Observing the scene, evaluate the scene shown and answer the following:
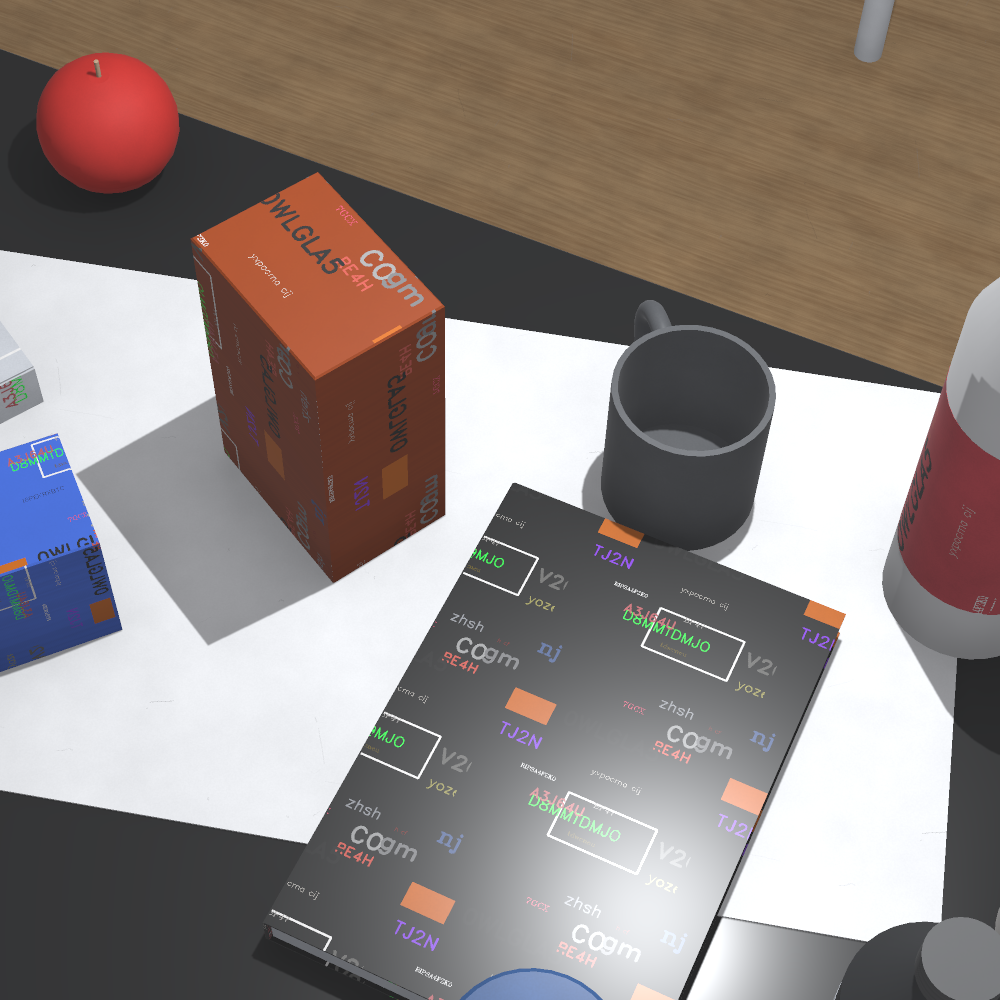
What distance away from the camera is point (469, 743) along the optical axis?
88.7 cm

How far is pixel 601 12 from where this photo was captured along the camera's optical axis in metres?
2.06

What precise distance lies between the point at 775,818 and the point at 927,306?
3.442 ft

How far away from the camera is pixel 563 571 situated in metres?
0.94

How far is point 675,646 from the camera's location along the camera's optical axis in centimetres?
91.6

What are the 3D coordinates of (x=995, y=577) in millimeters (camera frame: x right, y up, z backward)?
(213, -33, -877)

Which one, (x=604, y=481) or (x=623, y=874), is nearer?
(x=623, y=874)

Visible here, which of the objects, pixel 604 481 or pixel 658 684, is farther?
pixel 604 481

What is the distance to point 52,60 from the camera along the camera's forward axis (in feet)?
6.58

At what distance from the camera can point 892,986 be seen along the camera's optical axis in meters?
0.70

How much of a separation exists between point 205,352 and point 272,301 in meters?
0.19

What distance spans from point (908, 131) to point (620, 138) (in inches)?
11.03

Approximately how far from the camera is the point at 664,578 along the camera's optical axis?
936 mm

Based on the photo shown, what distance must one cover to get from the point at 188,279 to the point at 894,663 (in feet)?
1.34

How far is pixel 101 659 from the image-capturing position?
92.7cm

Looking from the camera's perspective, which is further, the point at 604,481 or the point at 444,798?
the point at 604,481

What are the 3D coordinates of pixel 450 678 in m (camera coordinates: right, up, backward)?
(-0.022, -0.079, -0.904)

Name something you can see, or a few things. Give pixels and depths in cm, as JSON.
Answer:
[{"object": "box", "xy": [326, 373], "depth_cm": 82.4}]
